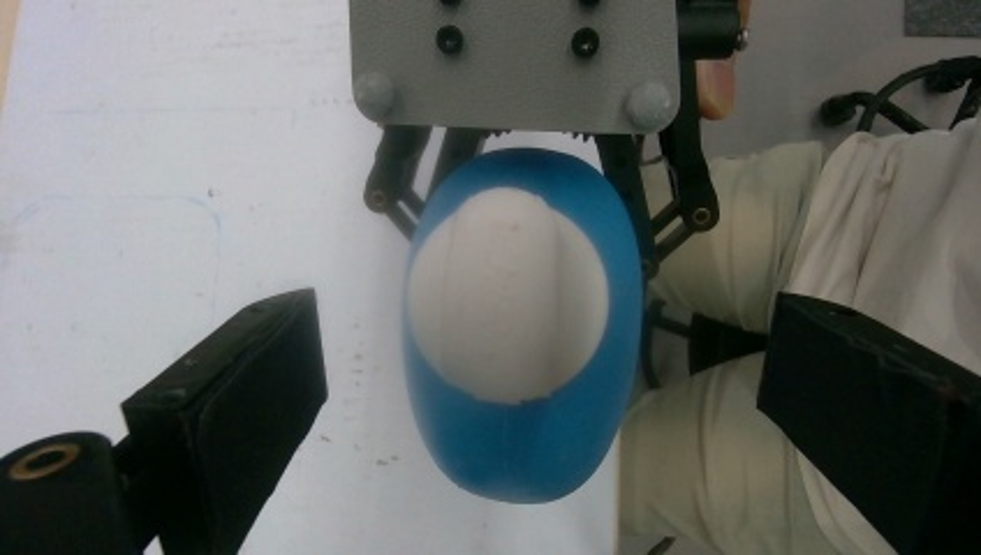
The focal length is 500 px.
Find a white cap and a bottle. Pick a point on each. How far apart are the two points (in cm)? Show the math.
White cap: at (510, 306), depth ≈ 8.0 cm
Bottle: at (521, 456), depth ≈ 9.8 cm
Gap in the image plane ≈ 3.0 cm
Depth gap = 9.8 − 8.0 = 1.8 cm
Distance = √(gap in the image plane² + depth gap²) = √(3.0² + 1.8²) = 3.5 cm
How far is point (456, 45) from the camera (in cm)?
9.0
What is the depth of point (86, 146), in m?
0.405
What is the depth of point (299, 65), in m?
0.395
